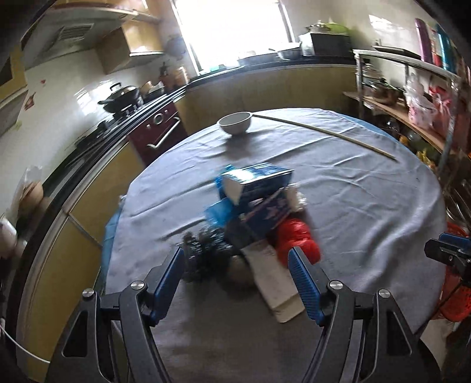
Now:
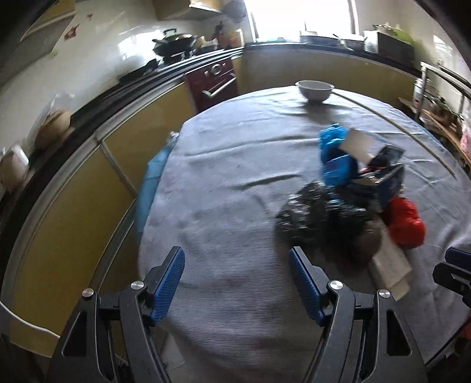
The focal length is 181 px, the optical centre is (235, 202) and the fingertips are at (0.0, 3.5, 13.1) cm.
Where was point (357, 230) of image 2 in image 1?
[226, 265]
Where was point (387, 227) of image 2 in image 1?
[275, 251]
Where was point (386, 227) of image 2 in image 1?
[275, 251]
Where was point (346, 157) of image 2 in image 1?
[222, 201]
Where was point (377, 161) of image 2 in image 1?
[253, 195]
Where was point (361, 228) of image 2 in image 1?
[228, 263]
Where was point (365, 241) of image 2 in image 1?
[233, 273]
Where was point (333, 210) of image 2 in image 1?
[207, 251]
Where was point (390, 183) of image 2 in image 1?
[265, 214]
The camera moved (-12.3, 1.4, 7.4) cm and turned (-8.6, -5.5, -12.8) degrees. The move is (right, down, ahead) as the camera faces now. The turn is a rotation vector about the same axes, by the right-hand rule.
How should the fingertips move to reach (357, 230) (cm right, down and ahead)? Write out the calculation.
In image 1: (226, 265)
Lens distortion: too large to triangulate
Depth ≈ 14.4 cm
Right of the camera ≈ 11.8 cm
Down from the camera ≈ 2.7 cm
From the fingertips = (right, down, depth) - fingertips = (11.8, 2.7, 14.4) - (0.0, 3.5, 13.1) = (11.8, -0.8, 1.3) cm
If I closed now, would that point be between the fingertips? no
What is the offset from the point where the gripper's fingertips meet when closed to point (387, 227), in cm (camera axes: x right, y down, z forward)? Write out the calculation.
In image 1: (275, 251)
Lens distortion: too large to triangulate
Depth ≈ 16.4 cm
Right of the camera ≈ 18.9 cm
Down from the camera ≈ 3.0 cm
From the fingertips = (right, down, depth) - fingertips = (18.9, 3.0, 16.4) - (0.0, 3.5, 13.1) = (18.9, -0.5, 3.3) cm
If I closed now, would that point be between the fingertips? no
